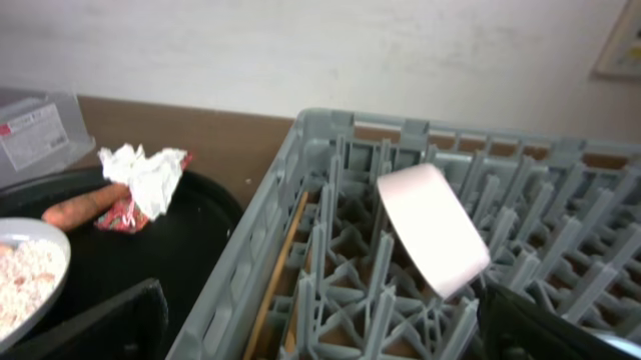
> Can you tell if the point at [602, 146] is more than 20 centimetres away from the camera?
Yes
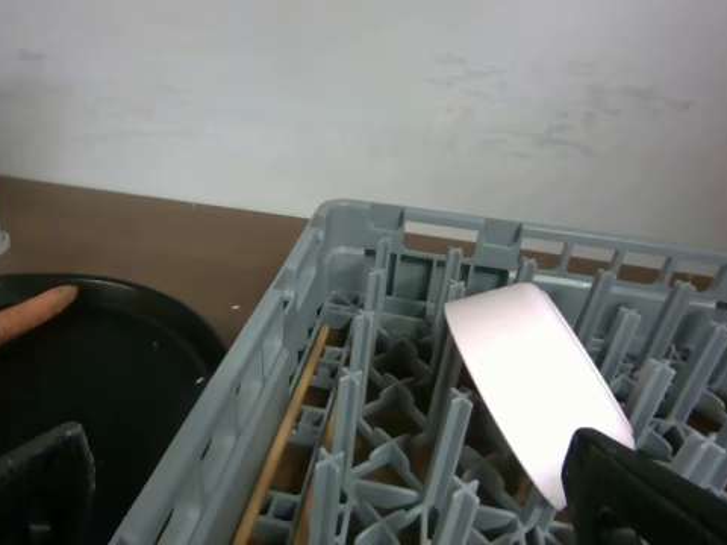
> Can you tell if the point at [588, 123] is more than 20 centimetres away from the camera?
Yes
